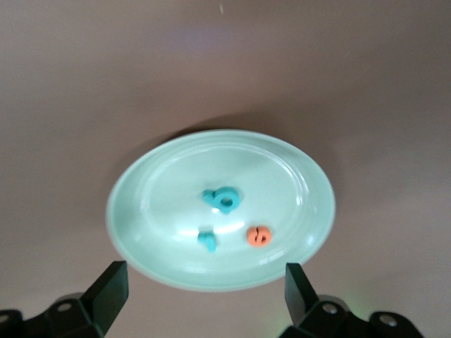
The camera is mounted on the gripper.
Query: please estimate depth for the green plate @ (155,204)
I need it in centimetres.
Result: 25.2
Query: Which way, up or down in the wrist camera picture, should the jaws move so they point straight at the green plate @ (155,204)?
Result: up
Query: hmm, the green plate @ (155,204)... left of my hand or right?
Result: left
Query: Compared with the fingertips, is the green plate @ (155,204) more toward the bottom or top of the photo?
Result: top
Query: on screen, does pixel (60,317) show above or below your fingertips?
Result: below
